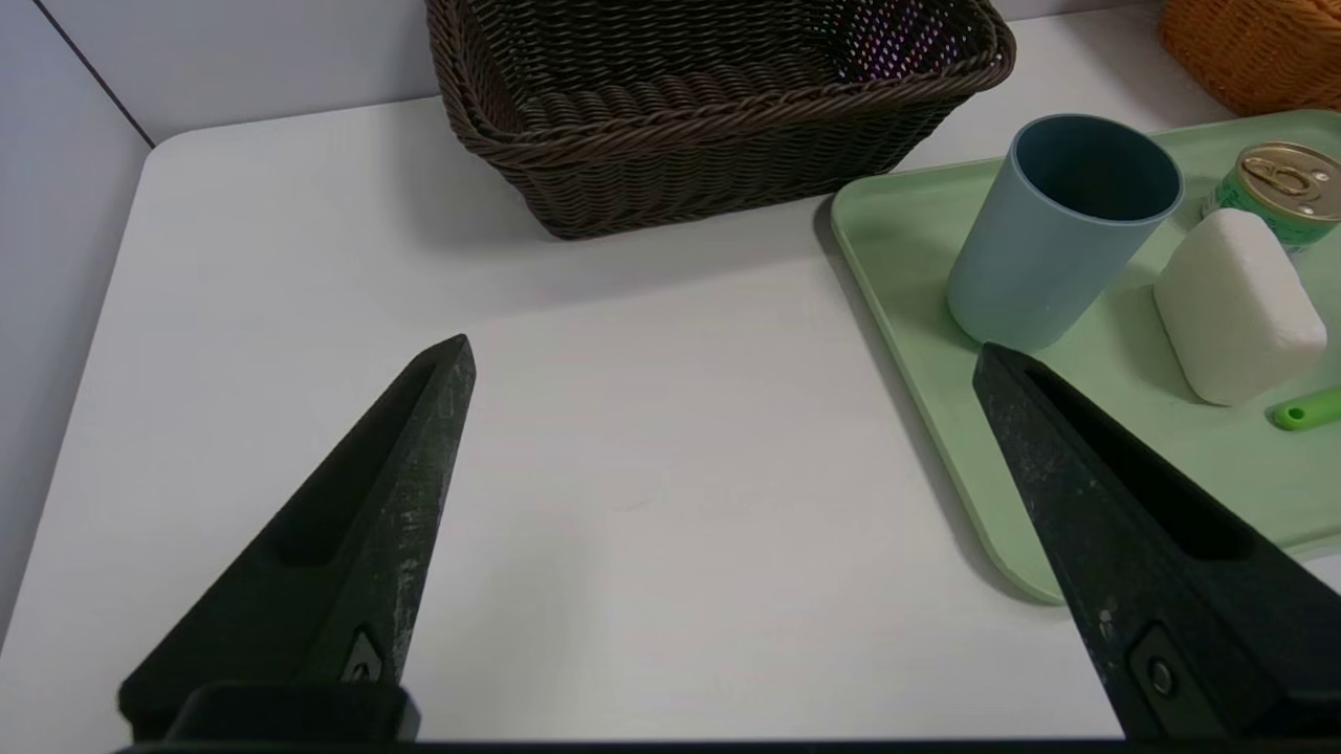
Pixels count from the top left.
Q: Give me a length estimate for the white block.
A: 86 mm
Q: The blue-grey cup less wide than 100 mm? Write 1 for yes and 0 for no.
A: 1
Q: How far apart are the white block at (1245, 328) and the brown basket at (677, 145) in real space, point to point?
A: 279 mm
